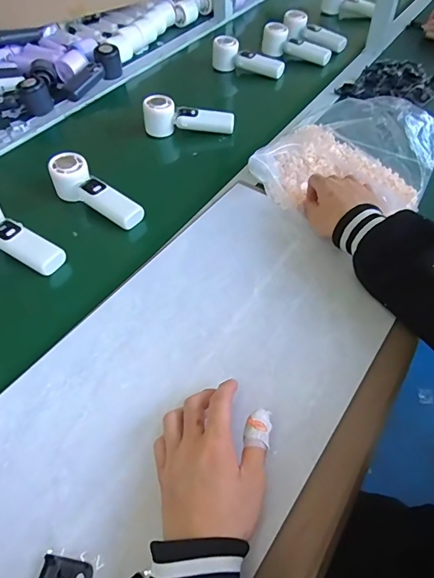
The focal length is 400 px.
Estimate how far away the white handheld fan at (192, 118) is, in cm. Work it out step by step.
Opposite edges: (143, 116), (234, 116)
Real size ≈ 17.0 cm
Size in pixels = 234 - 143 = 91 px
Distance from the camera = focal length × real size / size in pixels = 400 × 17.0 / 91 = 74.7 cm
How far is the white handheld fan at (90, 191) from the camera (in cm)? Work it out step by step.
Opposite edges: (50, 159), (132, 228)
Real size ≈ 16.4 cm
Size in pixels = √((132 - 50)² + (228 - 159)²) = 107 px
Distance from the camera = focal length × real size / size in pixels = 400 × 16.4 / 107 = 61.3 cm
